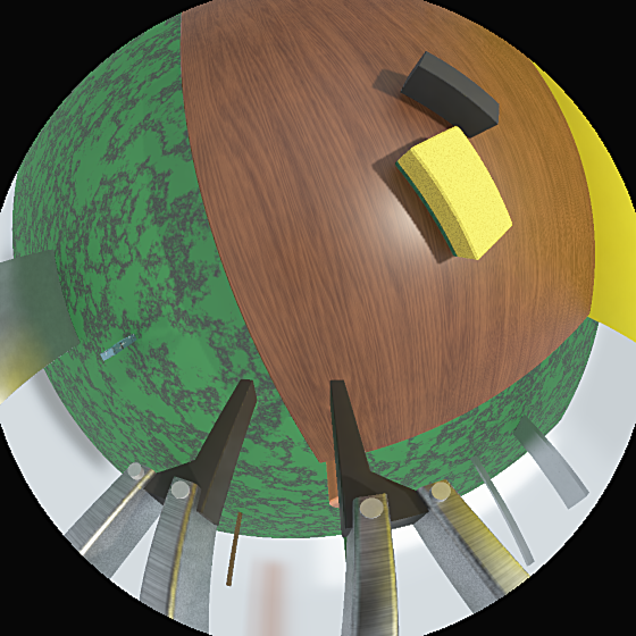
the sponge at 457,192 depth value (cm)	11.9
range to the spot at pixel 157,410 (cm)	109.8
the spot at pixel 541,367 camera depth (cm)	115.9
more distant of the spot at pixel 137,366 / the spot at pixel 182,267	spot at pixel 137,366
nearest to cam (the spot at pixel 264,492|the spot at pixel 343,152)	spot at pixel 343,152
depth of the spot at pixel 106,295 (cm)	80.9
3D distance between the sponge at 457,192 and the spot at pixel 106,295 (cm)	158.7
the spot at pixel 182,267 distance from the spot at pixel 137,366 (cm)	79.0
